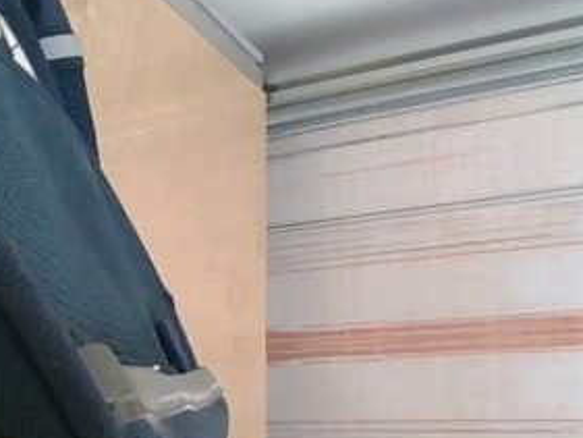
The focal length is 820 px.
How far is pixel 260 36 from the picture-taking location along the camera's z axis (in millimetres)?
867

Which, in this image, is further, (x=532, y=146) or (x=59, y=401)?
(x=532, y=146)

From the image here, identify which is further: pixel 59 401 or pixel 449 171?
pixel 449 171

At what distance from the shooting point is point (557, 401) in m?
0.67

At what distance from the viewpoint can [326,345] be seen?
0.76 m

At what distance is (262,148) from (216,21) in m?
0.12

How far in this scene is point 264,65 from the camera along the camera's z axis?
0.86 metres

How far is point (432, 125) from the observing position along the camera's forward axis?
77.8 centimetres

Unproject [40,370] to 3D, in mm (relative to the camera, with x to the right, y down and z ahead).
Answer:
(-24, 14, 74)

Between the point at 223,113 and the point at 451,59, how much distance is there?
22.5 centimetres

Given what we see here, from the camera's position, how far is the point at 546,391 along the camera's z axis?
67.9 centimetres

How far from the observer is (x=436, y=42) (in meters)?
0.79

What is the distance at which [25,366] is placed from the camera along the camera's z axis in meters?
0.07

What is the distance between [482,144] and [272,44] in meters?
0.24

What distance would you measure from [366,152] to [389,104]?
0.159ft

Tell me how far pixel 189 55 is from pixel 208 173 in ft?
0.30

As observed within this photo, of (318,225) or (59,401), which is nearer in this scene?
(59,401)

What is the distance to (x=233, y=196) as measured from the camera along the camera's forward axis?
0.69 meters

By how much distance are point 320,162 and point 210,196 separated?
7.59 inches

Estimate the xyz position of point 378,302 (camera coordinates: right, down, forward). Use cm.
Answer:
(7.7, 7.6, 75.4)

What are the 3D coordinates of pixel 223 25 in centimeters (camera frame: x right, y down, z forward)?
(-6.3, -17.0, 74.9)
